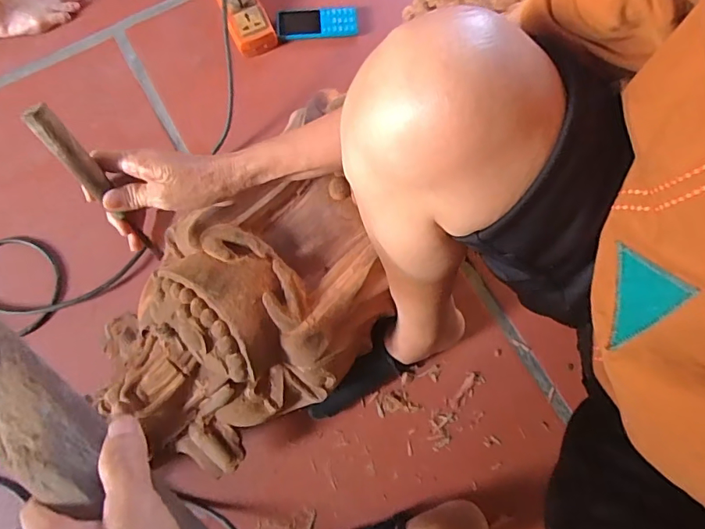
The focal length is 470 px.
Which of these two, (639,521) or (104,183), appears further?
(104,183)

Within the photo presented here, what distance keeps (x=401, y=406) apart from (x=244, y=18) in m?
0.62

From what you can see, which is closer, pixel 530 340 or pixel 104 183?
pixel 104 183

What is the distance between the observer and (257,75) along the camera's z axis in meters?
0.72

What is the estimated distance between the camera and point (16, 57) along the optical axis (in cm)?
77.7

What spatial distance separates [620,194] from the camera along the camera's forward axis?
0.31 meters

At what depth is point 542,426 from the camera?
61.3 centimetres

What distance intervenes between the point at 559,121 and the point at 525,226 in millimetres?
64

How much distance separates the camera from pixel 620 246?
1.018ft

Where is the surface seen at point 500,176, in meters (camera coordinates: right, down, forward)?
(0.081, -0.048, 0.259)

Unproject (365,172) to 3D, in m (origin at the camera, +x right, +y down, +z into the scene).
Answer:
(0.008, -0.054, 0.276)

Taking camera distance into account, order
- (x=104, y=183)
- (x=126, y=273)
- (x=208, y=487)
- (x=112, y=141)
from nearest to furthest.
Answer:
(x=104, y=183) → (x=208, y=487) → (x=126, y=273) → (x=112, y=141)

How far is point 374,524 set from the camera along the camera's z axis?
0.58m

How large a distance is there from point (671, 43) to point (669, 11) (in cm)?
2.6

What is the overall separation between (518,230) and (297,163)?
0.22m

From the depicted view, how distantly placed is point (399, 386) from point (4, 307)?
1.784 ft

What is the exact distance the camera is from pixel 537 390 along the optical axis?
62.5cm

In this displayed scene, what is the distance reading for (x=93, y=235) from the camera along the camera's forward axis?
675 millimetres

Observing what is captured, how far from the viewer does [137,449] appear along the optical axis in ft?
0.84

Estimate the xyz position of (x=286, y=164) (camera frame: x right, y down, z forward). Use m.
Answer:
(-0.060, -0.091, 0.430)

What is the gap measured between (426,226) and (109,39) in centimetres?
75.4

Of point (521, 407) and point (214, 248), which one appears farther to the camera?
point (521, 407)

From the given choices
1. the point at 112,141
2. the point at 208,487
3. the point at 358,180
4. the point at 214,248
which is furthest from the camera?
the point at 112,141
